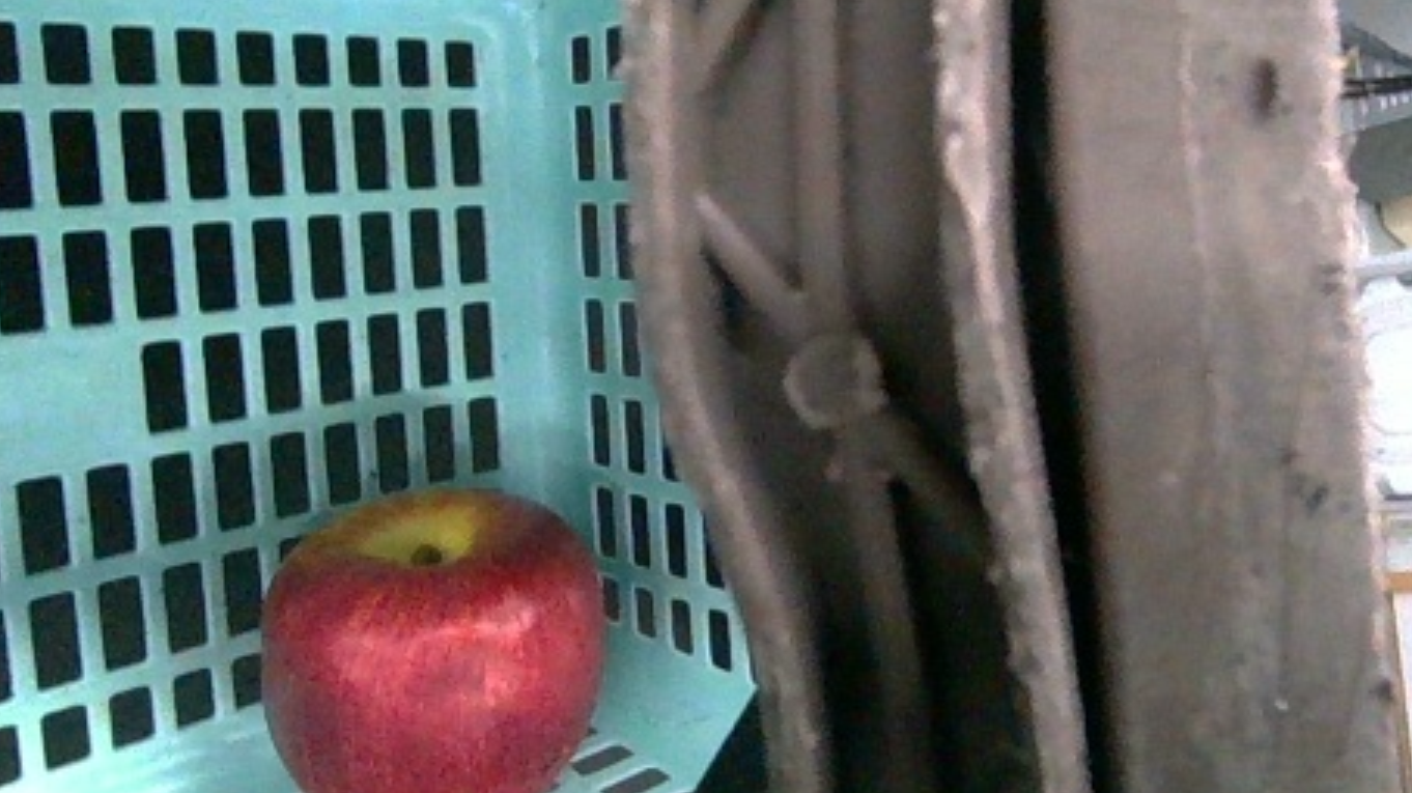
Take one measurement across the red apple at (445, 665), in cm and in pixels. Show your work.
Physical size ≈ 7.5 cm
Edge pixels: (262, 665), (604, 665)
Size in pixels = 604 - 262 = 342 px
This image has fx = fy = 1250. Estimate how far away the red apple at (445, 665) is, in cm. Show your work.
Depth = focal length · physical size / size in pixels = 1250 · 7.5 / 342 = 27.4 cm
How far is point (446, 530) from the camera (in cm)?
29.2
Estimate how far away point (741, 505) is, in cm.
8.3
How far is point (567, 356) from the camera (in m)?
0.347
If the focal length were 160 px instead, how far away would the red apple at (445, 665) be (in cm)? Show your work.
Depth = focal length · physical size / size in pixels = 160 · 7.5 / 342 = 3.5 cm
